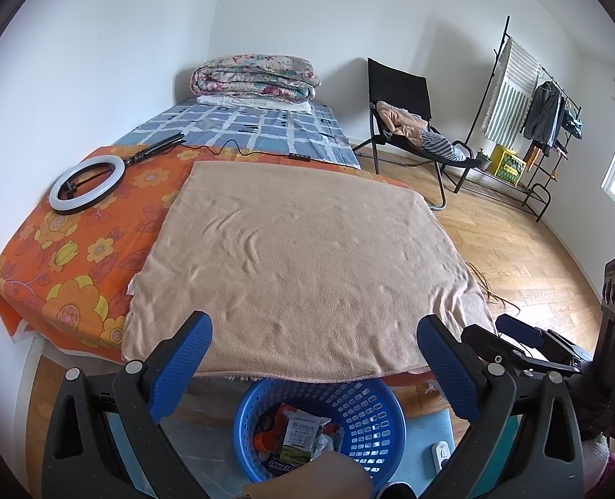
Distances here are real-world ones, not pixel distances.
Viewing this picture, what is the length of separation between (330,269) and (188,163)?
1.586 ft

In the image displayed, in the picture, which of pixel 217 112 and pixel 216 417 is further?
pixel 217 112

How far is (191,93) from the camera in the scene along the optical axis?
1.294m

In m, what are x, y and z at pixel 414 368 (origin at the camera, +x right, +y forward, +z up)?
(0.155, 0.312, -0.175)

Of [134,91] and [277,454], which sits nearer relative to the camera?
[277,454]

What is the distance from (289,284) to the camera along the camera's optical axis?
1.222 feet

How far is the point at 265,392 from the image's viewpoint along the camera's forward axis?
1.149 feet

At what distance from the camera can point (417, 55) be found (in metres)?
1.358

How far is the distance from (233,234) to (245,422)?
0.309 m

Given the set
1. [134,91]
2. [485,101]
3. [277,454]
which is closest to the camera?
[277,454]

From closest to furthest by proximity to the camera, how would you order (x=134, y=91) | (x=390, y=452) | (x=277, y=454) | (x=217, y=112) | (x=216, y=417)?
(x=390, y=452), (x=277, y=454), (x=216, y=417), (x=134, y=91), (x=217, y=112)

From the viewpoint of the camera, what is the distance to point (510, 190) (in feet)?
6.597

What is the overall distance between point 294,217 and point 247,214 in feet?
0.306

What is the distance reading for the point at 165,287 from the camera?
12.49 inches

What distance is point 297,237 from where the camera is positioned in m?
0.454

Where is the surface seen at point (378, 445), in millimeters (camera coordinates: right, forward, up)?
(114, 306, -324)

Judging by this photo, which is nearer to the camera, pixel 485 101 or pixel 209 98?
pixel 209 98

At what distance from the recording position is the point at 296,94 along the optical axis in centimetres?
120.5

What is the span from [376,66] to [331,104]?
463mm

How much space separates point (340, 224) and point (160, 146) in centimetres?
56.9

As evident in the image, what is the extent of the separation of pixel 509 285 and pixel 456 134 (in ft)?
4.704

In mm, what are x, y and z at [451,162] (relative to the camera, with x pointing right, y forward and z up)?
(745, 1086, 447)

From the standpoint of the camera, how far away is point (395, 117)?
127.8cm
